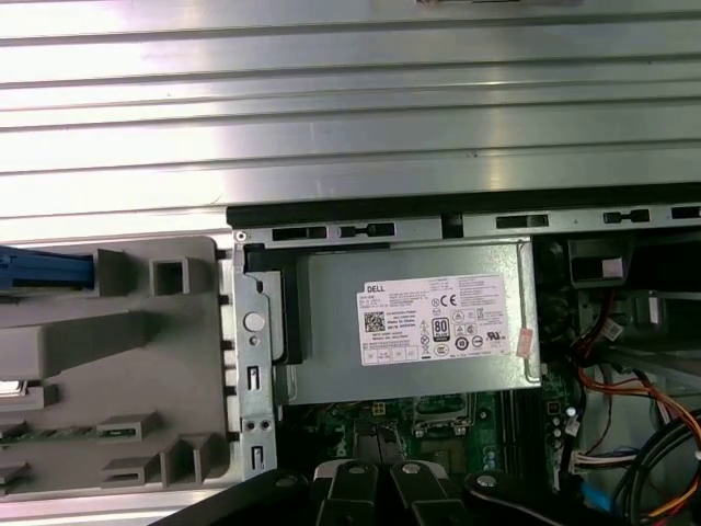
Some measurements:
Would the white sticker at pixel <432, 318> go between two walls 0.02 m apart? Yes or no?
no

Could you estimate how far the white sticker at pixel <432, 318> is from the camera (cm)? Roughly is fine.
22 cm

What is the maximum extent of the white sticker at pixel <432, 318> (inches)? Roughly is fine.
3 in

